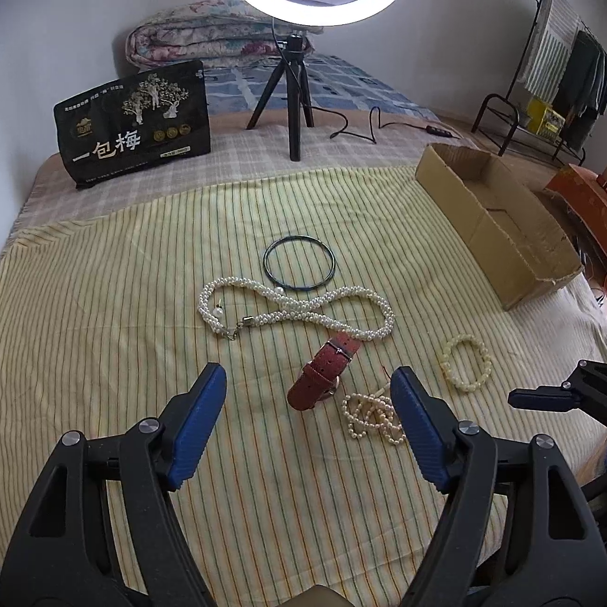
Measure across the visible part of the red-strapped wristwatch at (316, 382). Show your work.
True size ≈ 6.1 cm
Opposite edges: (299, 410), (348, 334)
Size in pixels = sqrt((348 - 299)^2 + (410 - 334)^2) = 90 px
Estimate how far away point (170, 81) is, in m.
0.29
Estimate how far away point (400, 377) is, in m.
0.11
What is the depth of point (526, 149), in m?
1.71
